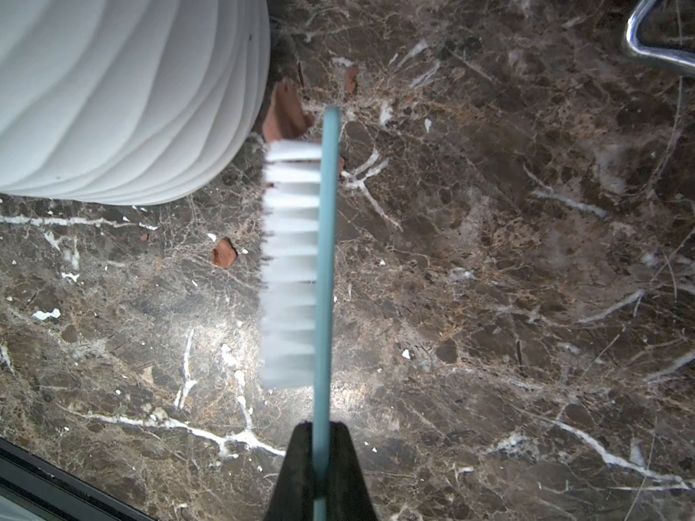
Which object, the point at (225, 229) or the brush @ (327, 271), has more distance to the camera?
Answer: point at (225, 229)
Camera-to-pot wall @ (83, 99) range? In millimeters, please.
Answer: 96
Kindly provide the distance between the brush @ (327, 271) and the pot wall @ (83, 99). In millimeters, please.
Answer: 109
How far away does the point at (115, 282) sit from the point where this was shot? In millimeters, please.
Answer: 237
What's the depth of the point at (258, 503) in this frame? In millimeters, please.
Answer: 245
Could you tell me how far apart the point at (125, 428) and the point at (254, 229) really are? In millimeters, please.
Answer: 214
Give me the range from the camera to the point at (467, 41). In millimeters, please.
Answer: 216
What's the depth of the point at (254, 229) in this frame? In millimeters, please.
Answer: 230
